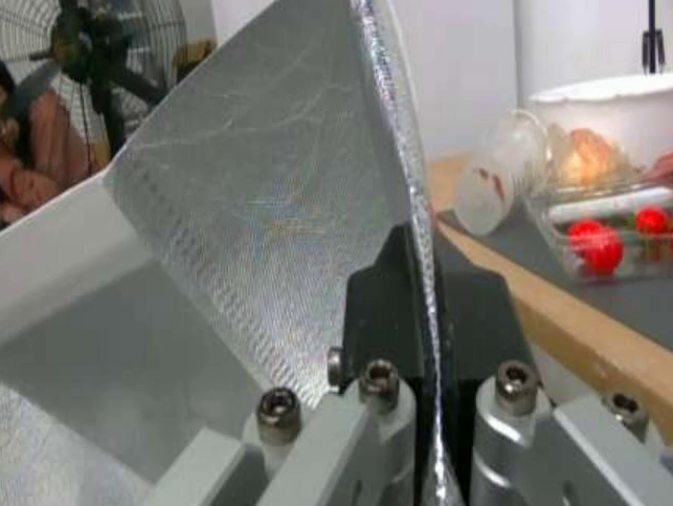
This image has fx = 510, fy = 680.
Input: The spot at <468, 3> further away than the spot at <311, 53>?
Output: Yes
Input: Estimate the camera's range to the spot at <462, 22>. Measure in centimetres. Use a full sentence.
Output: Seen from the camera, the spot at <462, 22> lies at a depth of 132.1 cm.
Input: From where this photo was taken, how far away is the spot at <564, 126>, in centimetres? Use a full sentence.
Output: Measured from the camera, the spot at <564, 126> is 62.3 cm away.
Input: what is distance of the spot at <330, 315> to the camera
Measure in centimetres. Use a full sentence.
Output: The estimated depth of the spot at <330, 315> from the camera is 18.9 cm.
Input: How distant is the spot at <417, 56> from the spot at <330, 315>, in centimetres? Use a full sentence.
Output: Taking depth into account, the spot at <330, 315> and the spot at <417, 56> are 121.9 cm apart.
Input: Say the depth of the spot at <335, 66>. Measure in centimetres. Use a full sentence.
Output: Seen from the camera, the spot at <335, 66> lies at a depth of 17.8 cm.
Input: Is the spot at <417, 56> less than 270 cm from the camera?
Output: Yes
